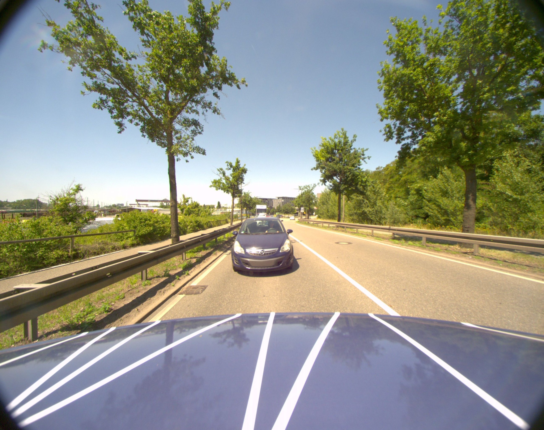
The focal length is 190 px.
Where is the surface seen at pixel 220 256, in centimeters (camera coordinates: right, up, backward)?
(-214, -159, -780)

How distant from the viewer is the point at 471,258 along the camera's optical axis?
6.00 meters

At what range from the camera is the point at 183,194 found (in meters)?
24.5

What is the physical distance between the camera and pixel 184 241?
12.0 meters

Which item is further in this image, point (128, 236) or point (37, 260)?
point (128, 236)

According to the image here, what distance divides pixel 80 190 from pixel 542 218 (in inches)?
1096

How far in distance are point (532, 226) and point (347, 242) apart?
10.5 metres

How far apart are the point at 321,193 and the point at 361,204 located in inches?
667

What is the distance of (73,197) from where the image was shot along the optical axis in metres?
12.7

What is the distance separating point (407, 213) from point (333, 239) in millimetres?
15035

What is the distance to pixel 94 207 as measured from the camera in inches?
502

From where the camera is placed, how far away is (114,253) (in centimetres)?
796

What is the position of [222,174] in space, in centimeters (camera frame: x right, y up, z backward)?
(-454, 381, -1706)

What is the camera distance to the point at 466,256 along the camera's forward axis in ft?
21.3

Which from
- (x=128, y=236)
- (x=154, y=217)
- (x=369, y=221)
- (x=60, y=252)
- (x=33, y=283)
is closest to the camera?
(x=33, y=283)

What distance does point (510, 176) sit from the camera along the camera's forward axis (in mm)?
11065

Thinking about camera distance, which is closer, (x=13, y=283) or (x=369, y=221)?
(x=13, y=283)

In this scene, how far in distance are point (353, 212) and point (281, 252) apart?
73.8 ft

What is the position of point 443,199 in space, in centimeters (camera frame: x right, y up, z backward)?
(1395, 141, -1559)

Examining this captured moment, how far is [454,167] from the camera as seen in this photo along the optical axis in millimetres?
7092

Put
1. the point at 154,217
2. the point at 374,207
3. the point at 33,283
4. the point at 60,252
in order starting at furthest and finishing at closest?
the point at 374,207
the point at 154,217
the point at 60,252
the point at 33,283

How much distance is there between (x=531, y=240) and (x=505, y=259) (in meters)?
4.46

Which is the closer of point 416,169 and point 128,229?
point 128,229
